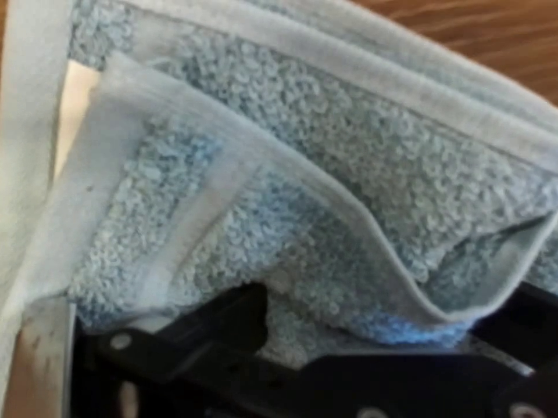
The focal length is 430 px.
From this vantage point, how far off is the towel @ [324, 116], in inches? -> 4.3
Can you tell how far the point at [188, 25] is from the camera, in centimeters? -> 10.0
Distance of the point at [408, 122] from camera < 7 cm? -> No
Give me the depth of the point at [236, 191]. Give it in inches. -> 4.4
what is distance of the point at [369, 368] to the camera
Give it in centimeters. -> 8.7
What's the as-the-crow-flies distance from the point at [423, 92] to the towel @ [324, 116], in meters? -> 0.025
